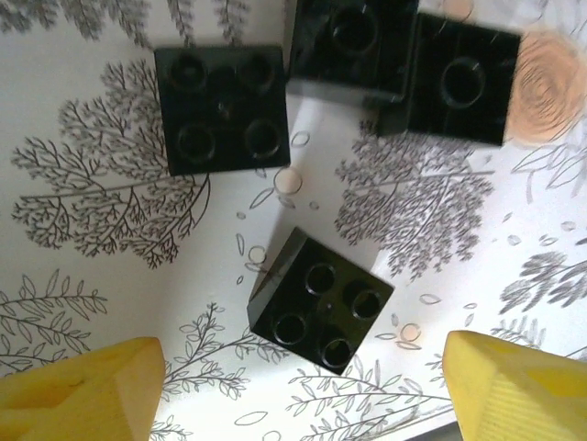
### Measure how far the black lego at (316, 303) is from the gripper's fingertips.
1.4 centimeters

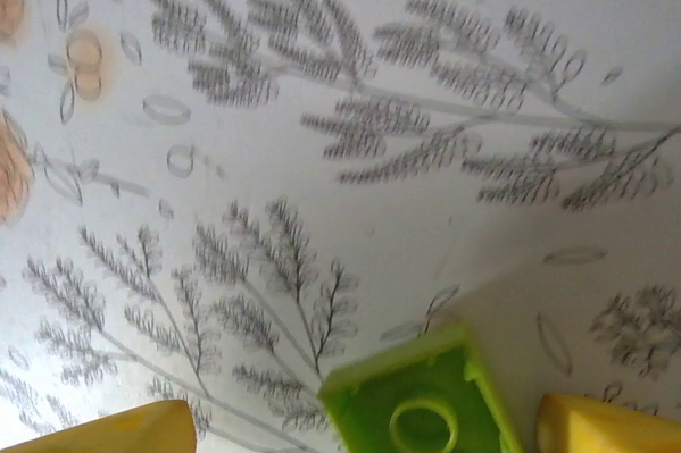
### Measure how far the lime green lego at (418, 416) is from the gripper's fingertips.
1.1 centimeters

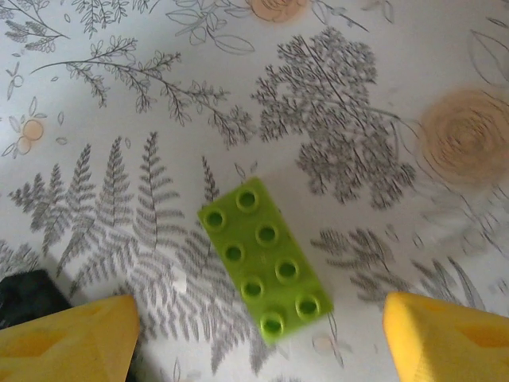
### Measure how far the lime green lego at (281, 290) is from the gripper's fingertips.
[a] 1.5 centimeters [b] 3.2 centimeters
b

